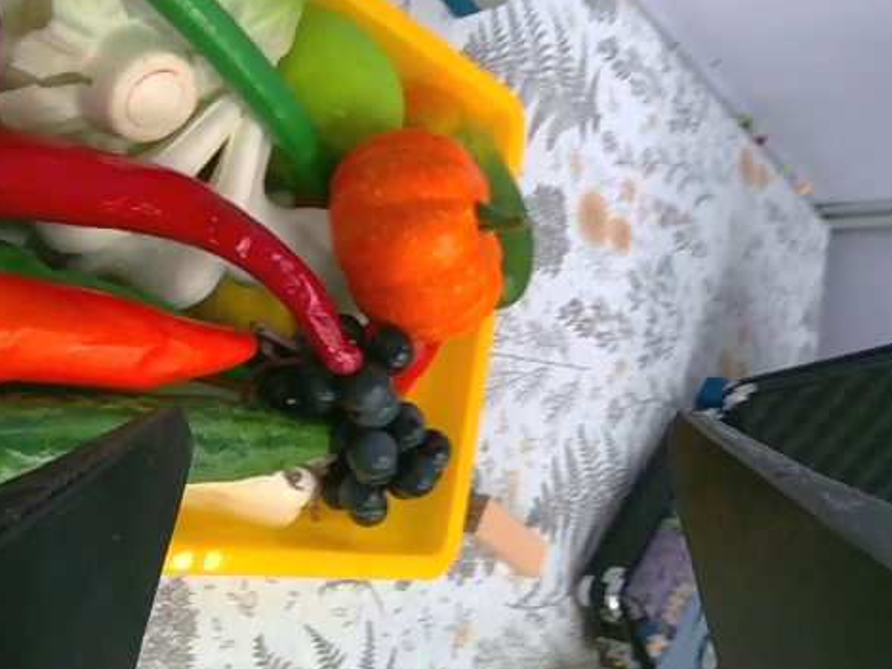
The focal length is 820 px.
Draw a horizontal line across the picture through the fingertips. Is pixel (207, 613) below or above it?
In the picture, pixel (207, 613) is below the fingertips.
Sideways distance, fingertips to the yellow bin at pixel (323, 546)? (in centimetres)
Looks like 4.5cm left.
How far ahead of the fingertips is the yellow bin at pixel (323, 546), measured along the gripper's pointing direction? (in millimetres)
About 67mm, forward only.
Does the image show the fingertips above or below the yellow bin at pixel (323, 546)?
The fingertips appear above the yellow bin at pixel (323, 546) in the image.
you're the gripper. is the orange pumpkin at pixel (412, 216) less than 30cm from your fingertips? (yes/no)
Yes
